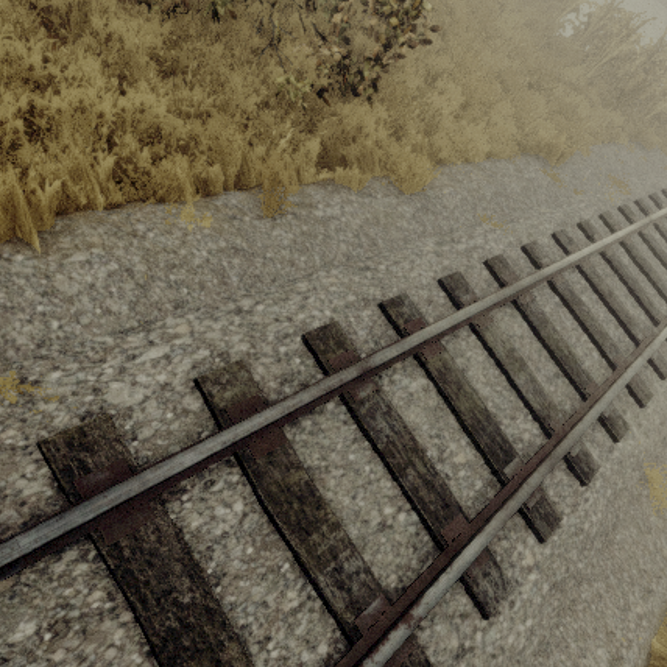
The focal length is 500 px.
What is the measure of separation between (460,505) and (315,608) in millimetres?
1540

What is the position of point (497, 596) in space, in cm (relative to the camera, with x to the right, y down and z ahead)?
(121, 197, 366)

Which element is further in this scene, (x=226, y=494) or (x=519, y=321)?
(x=519, y=321)

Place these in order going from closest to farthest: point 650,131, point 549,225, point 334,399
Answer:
1. point 334,399
2. point 549,225
3. point 650,131

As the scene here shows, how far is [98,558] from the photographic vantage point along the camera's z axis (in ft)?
7.82

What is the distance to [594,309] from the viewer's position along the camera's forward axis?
285 inches

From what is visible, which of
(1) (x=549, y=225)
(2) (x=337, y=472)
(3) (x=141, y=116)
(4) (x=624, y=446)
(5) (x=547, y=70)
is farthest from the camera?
(5) (x=547, y=70)

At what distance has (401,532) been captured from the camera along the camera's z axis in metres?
3.55

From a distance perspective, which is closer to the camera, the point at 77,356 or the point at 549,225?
the point at 77,356

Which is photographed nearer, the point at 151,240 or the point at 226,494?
the point at 226,494

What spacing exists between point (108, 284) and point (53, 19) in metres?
3.33

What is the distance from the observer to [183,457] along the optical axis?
2.69m

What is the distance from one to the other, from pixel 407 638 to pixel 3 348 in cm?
300

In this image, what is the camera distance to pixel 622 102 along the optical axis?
568 inches

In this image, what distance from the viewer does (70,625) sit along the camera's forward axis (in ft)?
7.09

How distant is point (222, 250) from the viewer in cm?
423

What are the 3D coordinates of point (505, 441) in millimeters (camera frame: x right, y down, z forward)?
(1541, 1011, 4642)

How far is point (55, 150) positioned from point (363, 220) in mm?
3030

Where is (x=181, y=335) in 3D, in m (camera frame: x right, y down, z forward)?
(-1.09, 0.03, 3.45)

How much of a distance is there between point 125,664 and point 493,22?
46.3 feet

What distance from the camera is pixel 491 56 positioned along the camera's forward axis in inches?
461

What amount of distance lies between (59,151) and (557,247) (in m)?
6.45

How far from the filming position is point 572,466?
5036 mm
